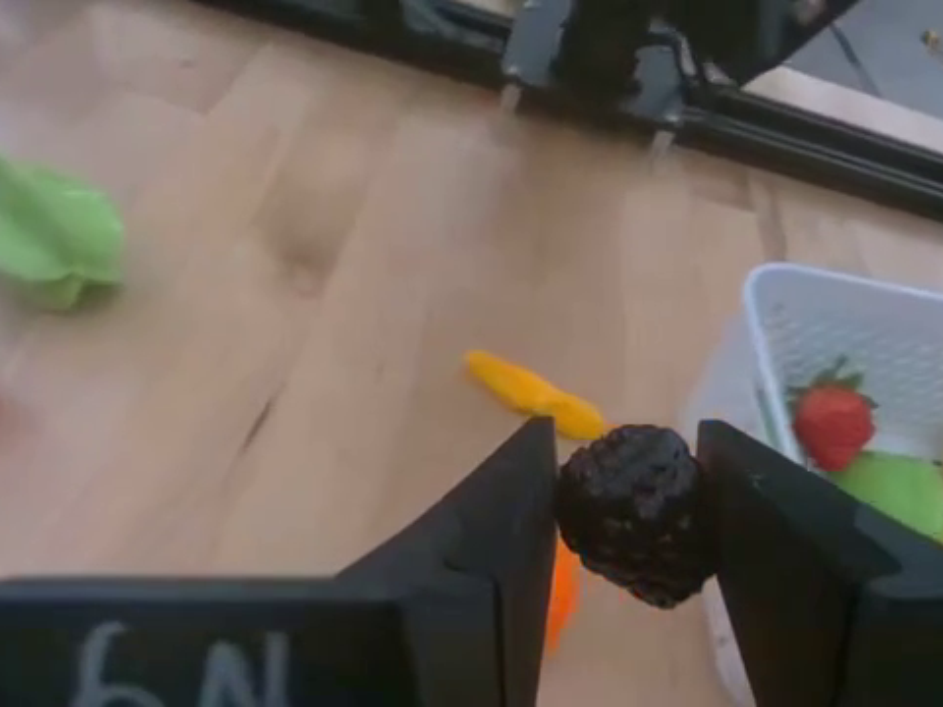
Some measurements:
- With the gripper opened to 10 mm, will the dark bumpy berry fit between the fingers? (yes/no)
= No.
